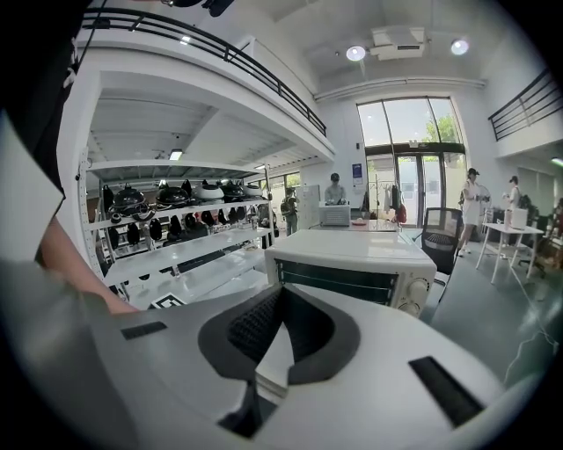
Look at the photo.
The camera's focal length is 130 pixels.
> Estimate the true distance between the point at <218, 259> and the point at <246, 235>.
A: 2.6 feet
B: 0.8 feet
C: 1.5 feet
A: 2.6 feet
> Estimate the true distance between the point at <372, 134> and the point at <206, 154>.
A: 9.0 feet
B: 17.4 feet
B: 17.4 feet
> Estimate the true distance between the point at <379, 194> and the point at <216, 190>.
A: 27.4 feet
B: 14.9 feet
B: 14.9 feet
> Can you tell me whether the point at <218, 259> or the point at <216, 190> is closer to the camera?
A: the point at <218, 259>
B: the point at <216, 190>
B: the point at <216, 190>
